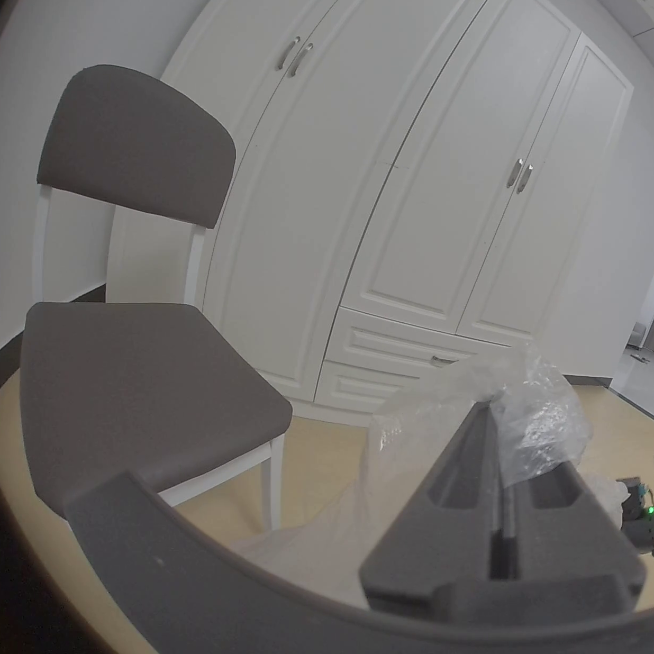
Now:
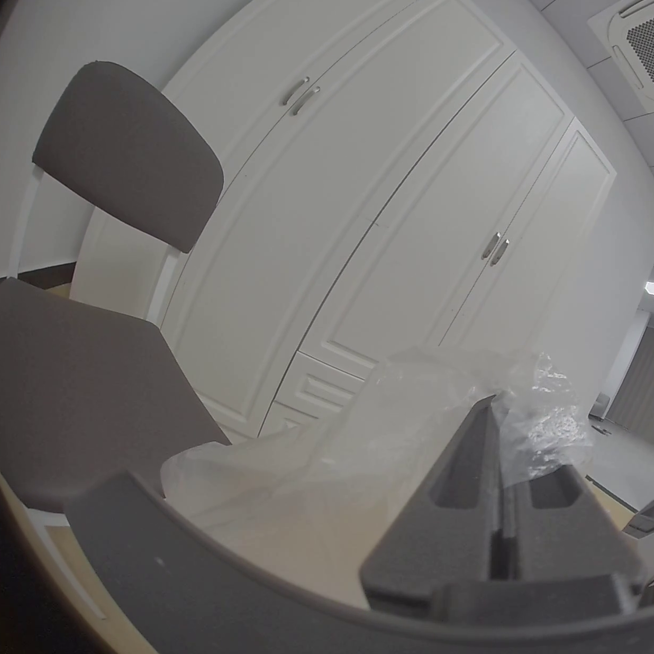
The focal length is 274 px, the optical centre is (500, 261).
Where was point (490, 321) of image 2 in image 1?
[524, 250]
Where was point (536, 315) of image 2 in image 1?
[569, 240]
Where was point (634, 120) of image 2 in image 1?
[643, 35]
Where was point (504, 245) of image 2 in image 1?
[528, 171]
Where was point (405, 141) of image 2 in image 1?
[410, 79]
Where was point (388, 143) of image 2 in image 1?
[392, 84]
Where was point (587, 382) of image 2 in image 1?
[624, 309]
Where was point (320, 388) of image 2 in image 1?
[367, 339]
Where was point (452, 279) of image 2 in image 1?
[480, 211]
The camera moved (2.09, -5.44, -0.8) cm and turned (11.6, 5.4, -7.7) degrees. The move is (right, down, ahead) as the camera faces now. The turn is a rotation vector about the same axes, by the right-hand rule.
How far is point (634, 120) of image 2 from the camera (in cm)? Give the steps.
Match in image 1: (643, 35)
Lens distortion: too large to triangulate
Depth by eye: about 217.9 cm
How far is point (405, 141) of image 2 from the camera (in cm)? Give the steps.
Match in image 1: (410, 79)
Lens distortion: too large to triangulate
Depth by eye: about 78.2 cm
